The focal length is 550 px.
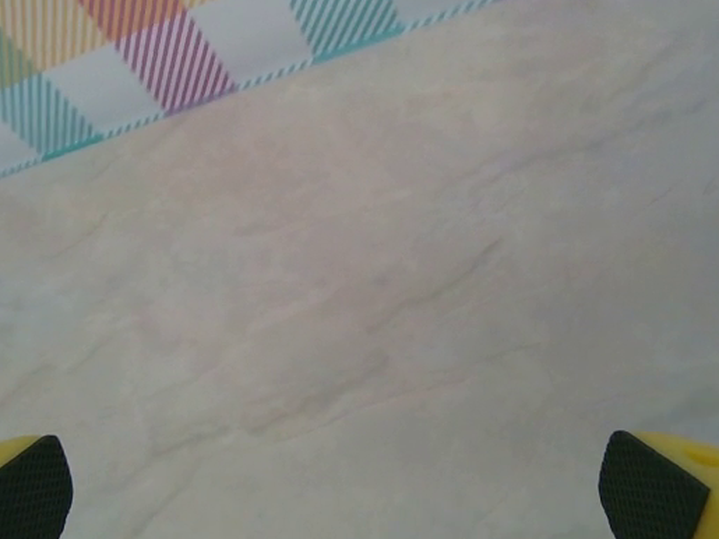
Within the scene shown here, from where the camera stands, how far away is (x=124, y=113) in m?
0.563

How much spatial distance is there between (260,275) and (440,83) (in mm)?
204

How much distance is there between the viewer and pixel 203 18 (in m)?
0.483

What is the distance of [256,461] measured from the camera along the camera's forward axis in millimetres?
304

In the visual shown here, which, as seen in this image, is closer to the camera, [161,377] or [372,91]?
[161,377]

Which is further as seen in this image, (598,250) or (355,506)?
(598,250)

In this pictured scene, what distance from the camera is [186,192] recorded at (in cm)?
46.2

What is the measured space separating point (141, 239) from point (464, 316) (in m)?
0.281

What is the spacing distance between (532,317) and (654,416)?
0.071 meters

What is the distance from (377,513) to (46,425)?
0.250 metres

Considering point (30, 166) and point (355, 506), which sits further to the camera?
point (30, 166)

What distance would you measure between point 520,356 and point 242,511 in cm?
16.7

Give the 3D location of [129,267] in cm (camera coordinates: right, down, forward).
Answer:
(-18.7, -0.2, 43.4)

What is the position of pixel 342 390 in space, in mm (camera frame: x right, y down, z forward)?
(-10, 68, 310)

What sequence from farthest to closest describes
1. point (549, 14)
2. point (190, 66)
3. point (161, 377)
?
1. point (190, 66)
2. point (549, 14)
3. point (161, 377)

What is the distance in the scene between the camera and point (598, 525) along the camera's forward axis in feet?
0.775

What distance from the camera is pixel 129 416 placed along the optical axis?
35.1 cm

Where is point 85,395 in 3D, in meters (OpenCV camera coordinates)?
(-0.192, 0.089, 0.374)

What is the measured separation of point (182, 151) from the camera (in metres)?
0.499

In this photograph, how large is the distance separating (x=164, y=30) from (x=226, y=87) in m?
0.079

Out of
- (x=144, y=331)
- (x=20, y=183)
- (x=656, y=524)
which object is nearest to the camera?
(x=656, y=524)

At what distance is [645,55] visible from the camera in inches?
14.57

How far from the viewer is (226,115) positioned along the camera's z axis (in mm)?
506
